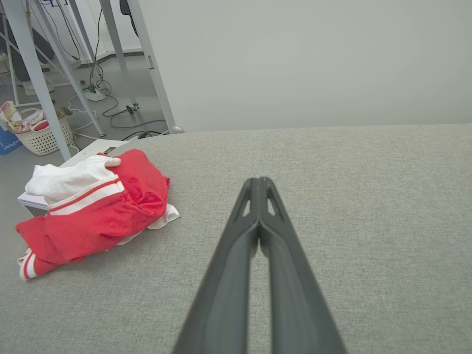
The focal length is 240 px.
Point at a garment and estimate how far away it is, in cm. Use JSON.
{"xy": [105, 210], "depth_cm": 23.6}
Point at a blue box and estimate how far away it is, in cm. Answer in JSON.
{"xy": [1, 140], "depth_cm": 119.4}
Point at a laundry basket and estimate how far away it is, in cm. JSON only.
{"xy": [38, 140], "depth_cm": 113.7}
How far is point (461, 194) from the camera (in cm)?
27.8
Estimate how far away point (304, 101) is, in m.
0.65
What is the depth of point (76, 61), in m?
2.08
